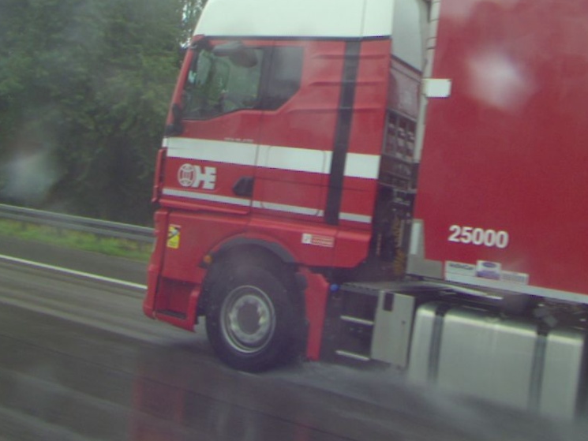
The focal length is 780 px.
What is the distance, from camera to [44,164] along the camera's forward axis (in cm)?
3056

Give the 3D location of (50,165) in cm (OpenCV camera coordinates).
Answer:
(-968, -210, 3074)

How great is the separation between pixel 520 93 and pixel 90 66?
23.1 m

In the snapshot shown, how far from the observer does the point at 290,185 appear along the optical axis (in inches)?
279

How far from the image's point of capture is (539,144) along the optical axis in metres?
5.89

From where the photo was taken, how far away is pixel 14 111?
2772cm

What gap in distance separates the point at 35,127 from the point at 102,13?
15.2 feet

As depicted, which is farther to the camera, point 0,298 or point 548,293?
point 0,298

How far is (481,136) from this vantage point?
21.8 ft

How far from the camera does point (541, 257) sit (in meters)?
5.84

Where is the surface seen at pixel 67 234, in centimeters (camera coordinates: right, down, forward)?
(-669, 40, 2290)

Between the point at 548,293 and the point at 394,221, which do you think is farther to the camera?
the point at 394,221

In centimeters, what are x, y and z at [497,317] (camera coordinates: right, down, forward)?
(154, 70, 594)

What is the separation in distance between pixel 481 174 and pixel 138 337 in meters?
3.80

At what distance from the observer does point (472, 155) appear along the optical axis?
687 centimetres

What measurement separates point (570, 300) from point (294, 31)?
333 centimetres

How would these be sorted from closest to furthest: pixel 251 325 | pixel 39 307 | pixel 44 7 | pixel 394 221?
1. pixel 394 221
2. pixel 251 325
3. pixel 39 307
4. pixel 44 7

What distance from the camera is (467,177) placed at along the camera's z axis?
21.6ft

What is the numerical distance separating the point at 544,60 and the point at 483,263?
1.54 m

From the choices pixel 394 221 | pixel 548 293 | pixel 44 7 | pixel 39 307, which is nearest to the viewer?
pixel 548 293

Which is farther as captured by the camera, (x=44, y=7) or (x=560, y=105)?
(x=44, y=7)

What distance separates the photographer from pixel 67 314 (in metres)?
8.88

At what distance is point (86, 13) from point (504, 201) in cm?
2384
